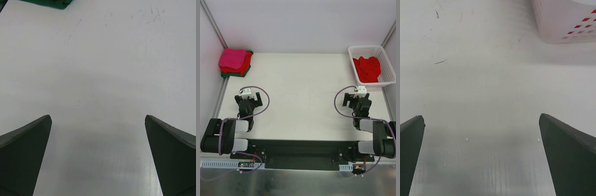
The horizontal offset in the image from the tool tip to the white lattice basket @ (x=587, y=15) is 92 mm to the right.
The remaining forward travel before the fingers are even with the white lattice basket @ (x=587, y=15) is 85 mm.
